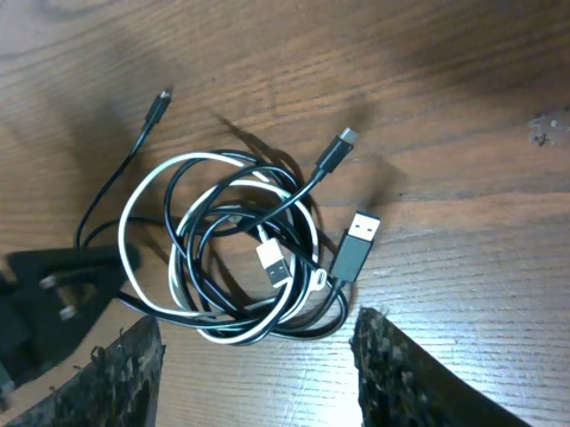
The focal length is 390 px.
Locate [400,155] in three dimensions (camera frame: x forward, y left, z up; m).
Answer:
(0.215, -0.062, 0.031)

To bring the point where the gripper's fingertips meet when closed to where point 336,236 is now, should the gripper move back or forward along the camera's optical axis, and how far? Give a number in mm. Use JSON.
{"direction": "forward", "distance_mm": 138}

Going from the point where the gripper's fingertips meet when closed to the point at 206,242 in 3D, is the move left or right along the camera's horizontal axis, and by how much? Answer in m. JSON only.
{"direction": "left", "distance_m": 0.045}

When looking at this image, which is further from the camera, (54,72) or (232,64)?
(54,72)

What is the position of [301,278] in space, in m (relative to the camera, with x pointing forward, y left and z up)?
(0.231, -0.009, -0.038)

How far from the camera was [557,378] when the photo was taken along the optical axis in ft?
0.63

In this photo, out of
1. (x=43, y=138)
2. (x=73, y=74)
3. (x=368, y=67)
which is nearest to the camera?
(x=368, y=67)

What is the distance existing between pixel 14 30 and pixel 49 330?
1.058 ft

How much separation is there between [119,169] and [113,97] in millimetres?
59

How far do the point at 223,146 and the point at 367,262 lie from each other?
121 mm

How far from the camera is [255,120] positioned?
25.0 cm

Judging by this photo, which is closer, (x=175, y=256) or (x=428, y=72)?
(x=428, y=72)

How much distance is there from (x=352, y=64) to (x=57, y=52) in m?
0.27

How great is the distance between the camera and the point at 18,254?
20.2 centimetres

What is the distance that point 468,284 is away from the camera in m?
0.20

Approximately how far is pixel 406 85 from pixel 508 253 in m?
0.10

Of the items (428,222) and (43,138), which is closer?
(428,222)

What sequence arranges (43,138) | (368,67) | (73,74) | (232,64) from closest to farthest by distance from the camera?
1. (368,67)
2. (232,64)
3. (73,74)
4. (43,138)

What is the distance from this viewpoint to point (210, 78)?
0.26 meters

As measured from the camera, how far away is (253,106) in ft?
0.82

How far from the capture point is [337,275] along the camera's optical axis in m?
0.22

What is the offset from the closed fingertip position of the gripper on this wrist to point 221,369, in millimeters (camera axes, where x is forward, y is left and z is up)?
(179, 37, -78)

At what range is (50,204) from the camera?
1.134 feet

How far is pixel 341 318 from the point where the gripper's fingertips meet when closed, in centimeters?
14.8

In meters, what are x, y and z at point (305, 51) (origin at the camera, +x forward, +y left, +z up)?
(0.233, -0.012, 0.098)

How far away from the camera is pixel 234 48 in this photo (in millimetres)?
253

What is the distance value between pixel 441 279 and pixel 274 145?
12.3 centimetres
